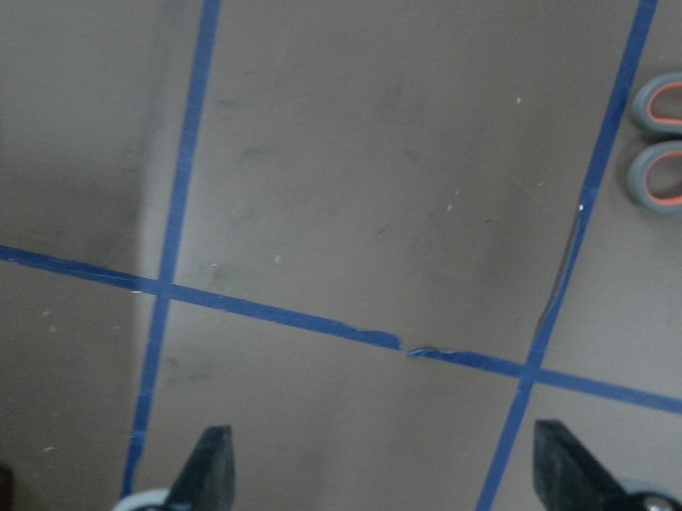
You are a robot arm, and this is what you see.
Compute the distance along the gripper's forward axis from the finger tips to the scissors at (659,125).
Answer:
13.1 centimeters
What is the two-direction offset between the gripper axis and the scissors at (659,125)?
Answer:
Right by 16.4 centimeters and up by 11.9 centimeters
